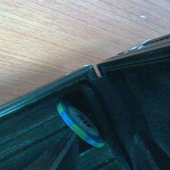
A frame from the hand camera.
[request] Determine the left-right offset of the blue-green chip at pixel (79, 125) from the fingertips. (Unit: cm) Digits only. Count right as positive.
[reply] -1.6
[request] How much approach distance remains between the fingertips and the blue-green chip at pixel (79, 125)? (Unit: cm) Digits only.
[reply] 1.1
